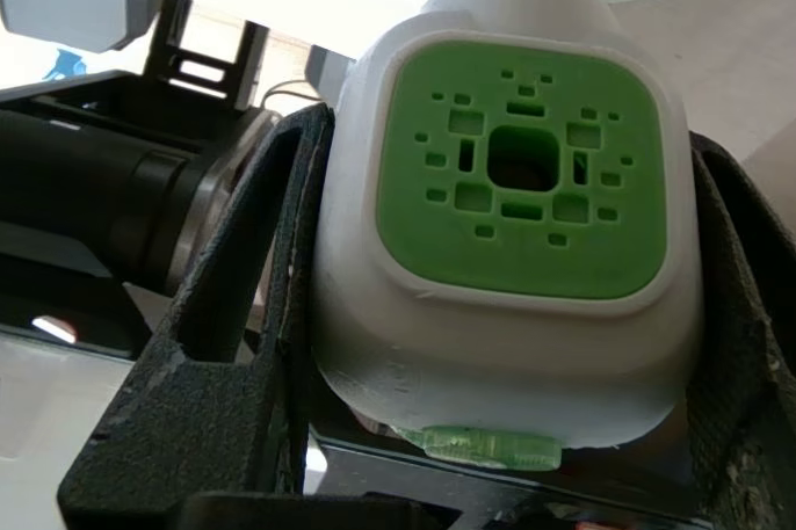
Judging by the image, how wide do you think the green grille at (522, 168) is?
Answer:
3.9 cm
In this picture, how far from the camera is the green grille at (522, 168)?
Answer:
10.9 cm
